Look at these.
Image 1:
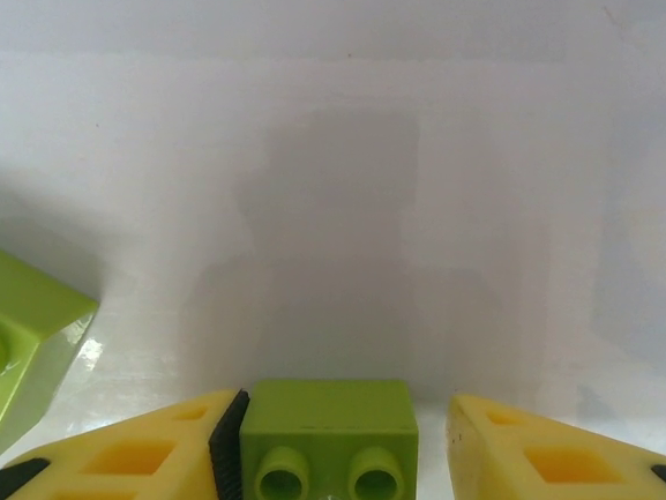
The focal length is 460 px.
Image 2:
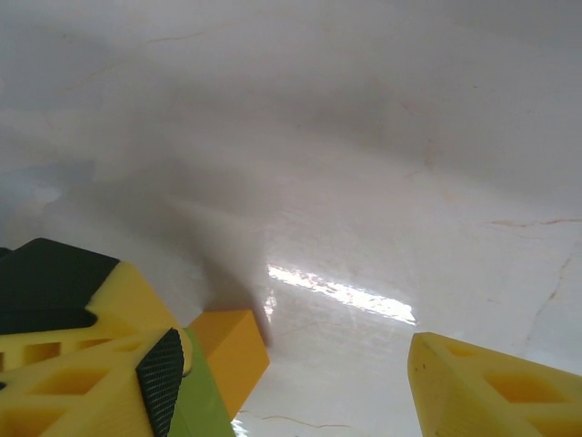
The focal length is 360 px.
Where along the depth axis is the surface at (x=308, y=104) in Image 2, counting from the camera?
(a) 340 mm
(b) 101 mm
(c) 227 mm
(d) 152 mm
(d) 152 mm
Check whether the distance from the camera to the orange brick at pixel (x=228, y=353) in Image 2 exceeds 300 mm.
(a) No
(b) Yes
(a) No
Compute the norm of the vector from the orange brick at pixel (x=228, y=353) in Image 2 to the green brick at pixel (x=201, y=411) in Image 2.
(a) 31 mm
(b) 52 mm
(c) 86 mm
(a) 31 mm
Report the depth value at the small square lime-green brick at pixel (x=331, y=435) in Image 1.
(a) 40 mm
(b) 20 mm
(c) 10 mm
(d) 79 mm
(d) 79 mm
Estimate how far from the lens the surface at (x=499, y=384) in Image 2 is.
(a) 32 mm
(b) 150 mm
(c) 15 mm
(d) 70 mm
(d) 70 mm
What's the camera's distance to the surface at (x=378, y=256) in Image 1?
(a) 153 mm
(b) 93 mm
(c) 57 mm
(b) 93 mm
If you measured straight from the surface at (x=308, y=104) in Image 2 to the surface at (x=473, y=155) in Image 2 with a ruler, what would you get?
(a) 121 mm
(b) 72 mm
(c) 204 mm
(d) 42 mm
(b) 72 mm
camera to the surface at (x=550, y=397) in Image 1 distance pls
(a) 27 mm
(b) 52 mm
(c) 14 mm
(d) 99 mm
(d) 99 mm
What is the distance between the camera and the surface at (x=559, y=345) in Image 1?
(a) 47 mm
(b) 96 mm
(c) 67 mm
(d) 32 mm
(b) 96 mm
